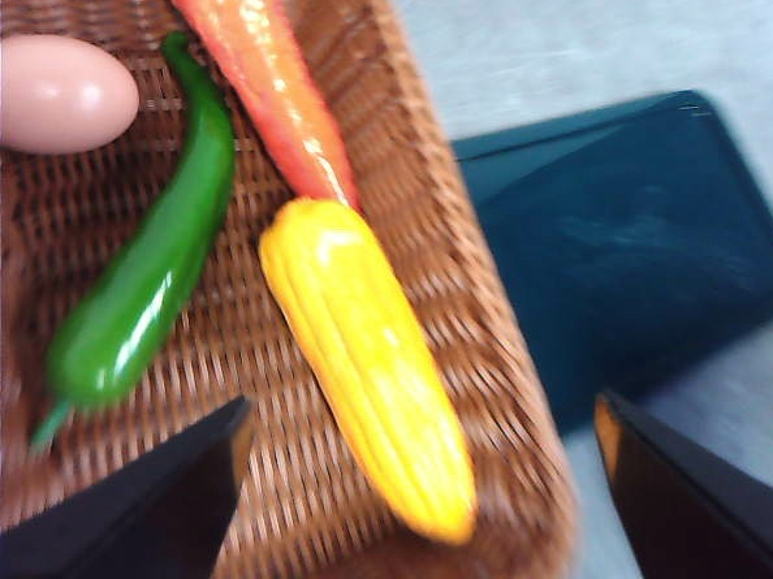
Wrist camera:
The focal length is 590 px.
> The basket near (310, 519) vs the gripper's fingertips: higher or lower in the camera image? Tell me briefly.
The basket near (310, 519) is lower in the camera image.
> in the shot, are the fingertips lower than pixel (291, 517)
No.
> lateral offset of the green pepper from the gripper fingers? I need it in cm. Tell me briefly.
Best guess: 10.9 cm to the left.
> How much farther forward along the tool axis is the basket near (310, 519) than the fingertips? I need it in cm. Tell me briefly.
It's 7.9 cm.
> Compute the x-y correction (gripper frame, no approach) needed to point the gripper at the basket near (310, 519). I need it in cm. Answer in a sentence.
The gripper should go 4.7 cm to the left and 10.4 cm down.
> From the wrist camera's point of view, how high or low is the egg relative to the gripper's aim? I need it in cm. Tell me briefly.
Roughly 5.4 cm up.
